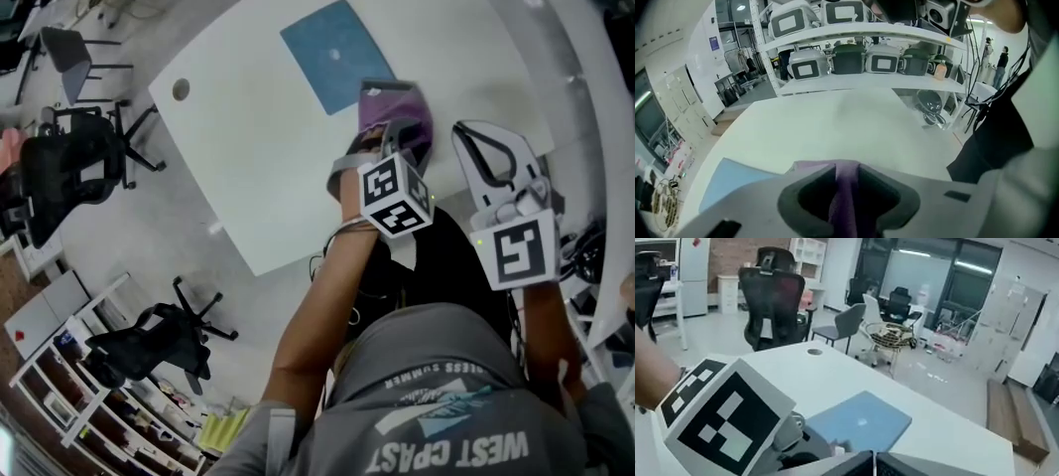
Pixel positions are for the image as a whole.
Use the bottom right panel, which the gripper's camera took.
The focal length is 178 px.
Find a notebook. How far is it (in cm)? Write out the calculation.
Position in the image: (863, 422)
Edges: (827, 408), (898, 438)
Size in the image = √((898 - 827)² + (438 - 408)²) = 77 px
Physical size ≈ 16.7 cm
Depth = focal length × physical size / size in the image = 178 × 16.7 / 77 = 38.6 cm
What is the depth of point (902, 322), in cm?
381.8
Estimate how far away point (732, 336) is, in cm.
221.3
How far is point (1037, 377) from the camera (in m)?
2.534
